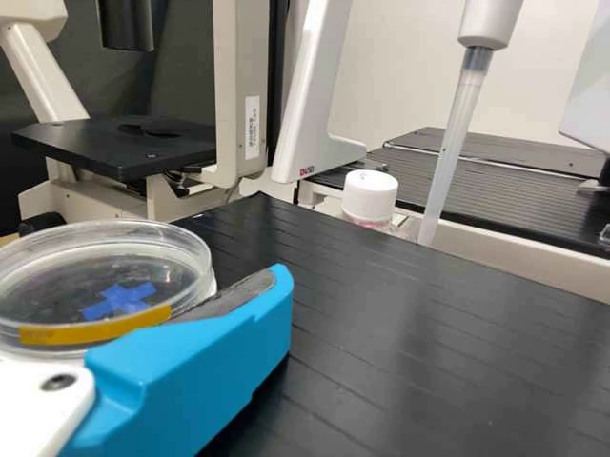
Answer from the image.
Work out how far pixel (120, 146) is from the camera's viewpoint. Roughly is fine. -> 39 cm
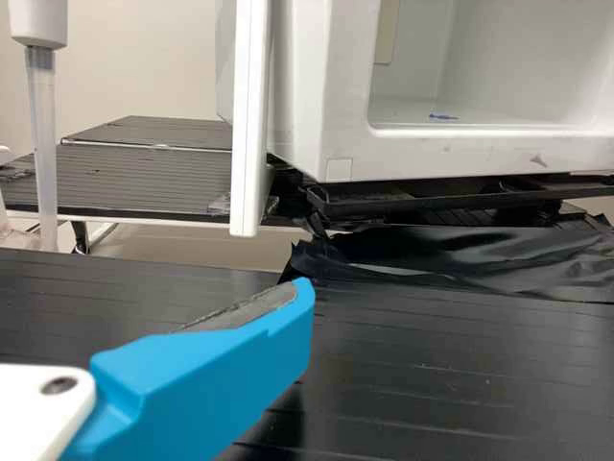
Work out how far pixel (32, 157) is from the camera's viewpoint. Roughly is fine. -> 49 cm
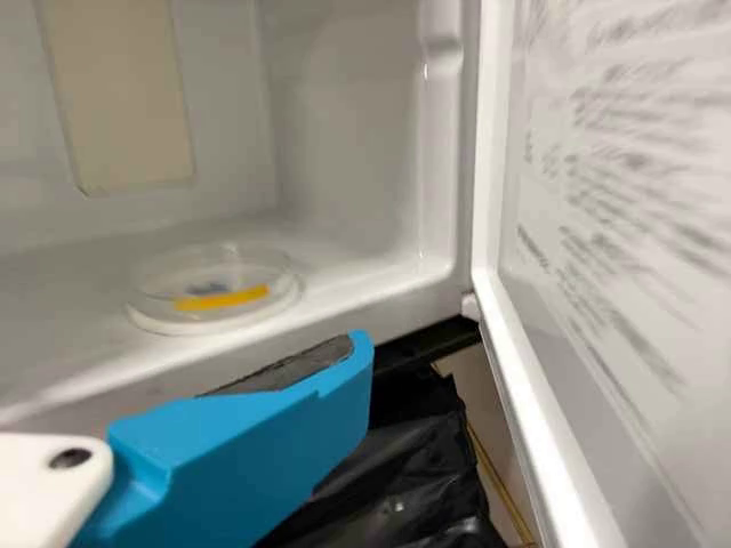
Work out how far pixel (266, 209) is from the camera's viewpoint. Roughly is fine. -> 52 cm
